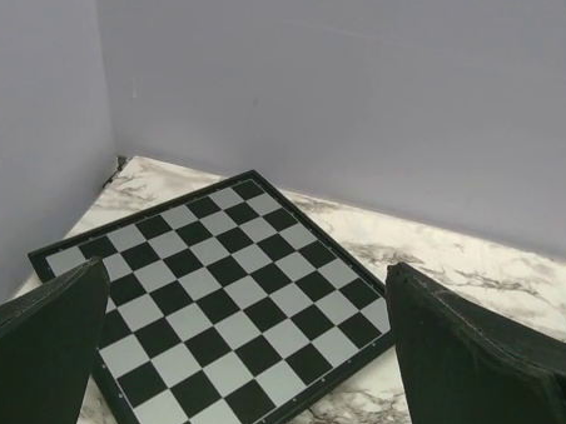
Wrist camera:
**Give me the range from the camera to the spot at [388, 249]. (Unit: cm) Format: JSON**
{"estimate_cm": 64.7}

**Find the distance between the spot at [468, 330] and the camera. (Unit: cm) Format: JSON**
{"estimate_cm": 9.3}

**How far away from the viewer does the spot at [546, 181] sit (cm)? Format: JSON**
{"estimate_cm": 61.9}

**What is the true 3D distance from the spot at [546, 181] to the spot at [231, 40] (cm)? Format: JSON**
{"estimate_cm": 43.0}

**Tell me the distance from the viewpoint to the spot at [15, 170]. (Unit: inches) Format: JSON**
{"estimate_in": 20.8}

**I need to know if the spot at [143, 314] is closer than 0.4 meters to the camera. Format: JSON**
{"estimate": false}

